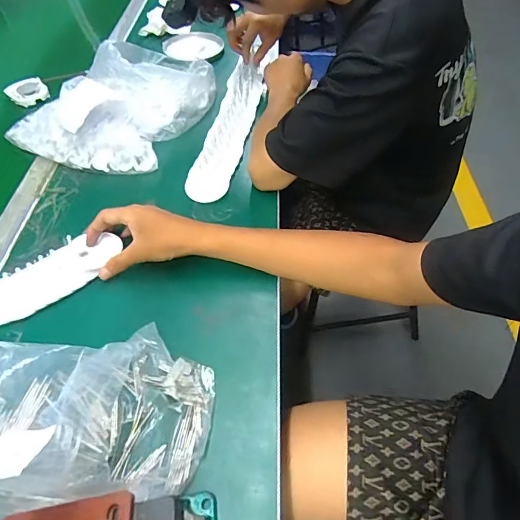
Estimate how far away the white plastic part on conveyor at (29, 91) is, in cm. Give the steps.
Edges: (10, 100), (46, 84)
True size ≈ 7.3 cm
Size in pixels = √((46 − 10)² + (100 − 84)²) = 39 px
Focal length ≈ 400 px
Distance = focal length × true size / size in pixels = 400 × 7.3 / 39 = 74.9 cm
